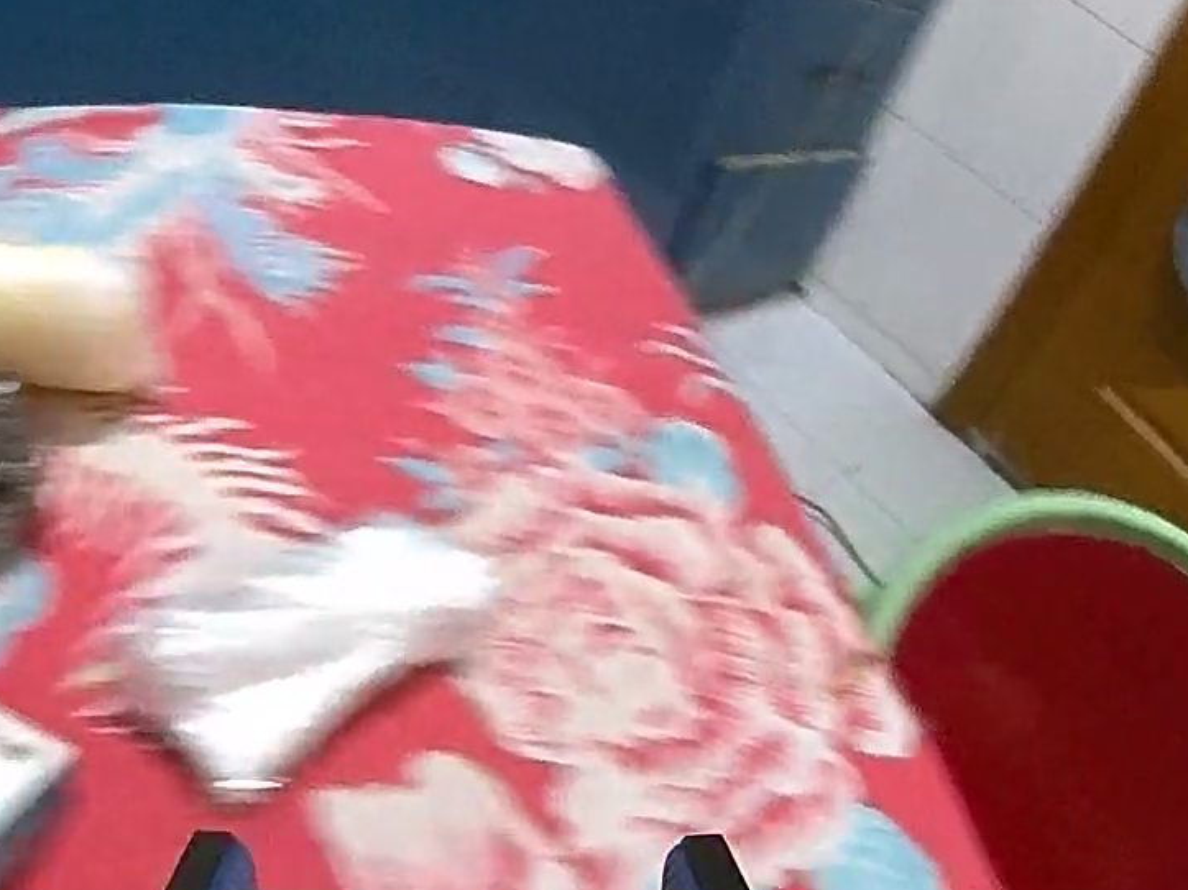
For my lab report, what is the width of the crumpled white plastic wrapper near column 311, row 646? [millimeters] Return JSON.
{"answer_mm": 67}
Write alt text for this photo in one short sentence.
A blurry view of a crumpled white item on a red floral-covered surface, with a green-rimmed red object beside it.
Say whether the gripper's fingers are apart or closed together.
Apart
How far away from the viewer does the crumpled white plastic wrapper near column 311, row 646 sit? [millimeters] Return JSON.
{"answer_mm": 183}
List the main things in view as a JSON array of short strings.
["red floral cloth", "crumpled white item", "pale yellow object", "round red object with green rim", "white tiles", "brown wooden surface", "dark blue surface", "two dark gripper tips"]
